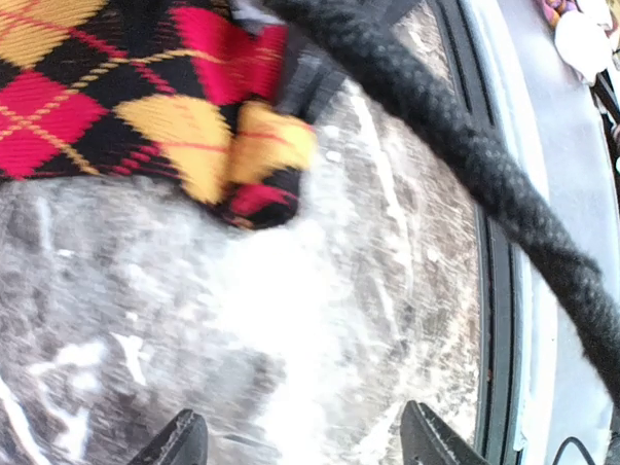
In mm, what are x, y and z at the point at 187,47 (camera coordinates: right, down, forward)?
(-40, -62, 102)

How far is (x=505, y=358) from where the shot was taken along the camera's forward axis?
199 mm

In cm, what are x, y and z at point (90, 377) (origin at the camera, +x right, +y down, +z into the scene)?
(-6.7, 4.4, 8.7)

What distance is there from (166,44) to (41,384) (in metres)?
0.115

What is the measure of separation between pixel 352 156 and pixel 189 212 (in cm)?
7.3

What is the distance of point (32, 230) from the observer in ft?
0.274

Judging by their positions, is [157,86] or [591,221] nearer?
[157,86]

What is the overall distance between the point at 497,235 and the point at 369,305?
0.379ft

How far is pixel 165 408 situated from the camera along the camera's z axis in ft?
0.321

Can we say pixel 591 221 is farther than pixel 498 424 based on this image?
Yes

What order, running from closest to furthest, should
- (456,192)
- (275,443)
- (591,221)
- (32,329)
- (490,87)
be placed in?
(32,329)
(275,443)
(456,192)
(490,87)
(591,221)

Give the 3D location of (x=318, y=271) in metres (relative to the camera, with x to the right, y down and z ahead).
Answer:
(0.003, 0.015, 0.134)

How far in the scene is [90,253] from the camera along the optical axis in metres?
0.093

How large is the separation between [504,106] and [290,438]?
0.259 metres

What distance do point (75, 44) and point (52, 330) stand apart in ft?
0.295

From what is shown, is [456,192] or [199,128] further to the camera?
[456,192]

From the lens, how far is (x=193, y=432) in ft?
0.245

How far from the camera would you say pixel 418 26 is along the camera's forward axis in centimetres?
19.3

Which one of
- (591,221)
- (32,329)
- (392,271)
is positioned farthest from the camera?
(591,221)

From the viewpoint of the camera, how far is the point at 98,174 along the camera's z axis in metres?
0.094

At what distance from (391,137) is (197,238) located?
0.339ft

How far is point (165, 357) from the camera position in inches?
3.97

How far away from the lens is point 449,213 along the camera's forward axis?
18.0cm
